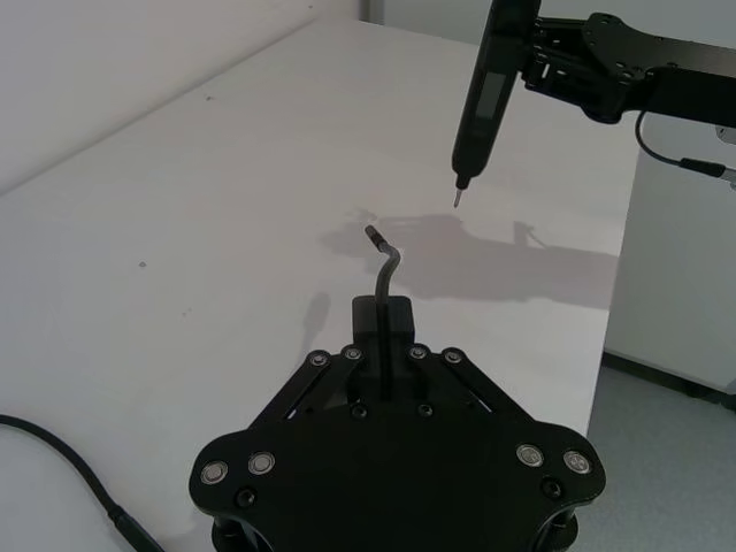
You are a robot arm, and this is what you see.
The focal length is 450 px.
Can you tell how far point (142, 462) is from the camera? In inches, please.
9.6
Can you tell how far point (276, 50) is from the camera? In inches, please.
27.8
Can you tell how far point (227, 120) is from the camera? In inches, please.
21.3
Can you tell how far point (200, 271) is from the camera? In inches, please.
14.1
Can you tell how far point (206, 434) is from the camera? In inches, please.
10.3
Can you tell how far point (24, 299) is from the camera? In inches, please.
12.4
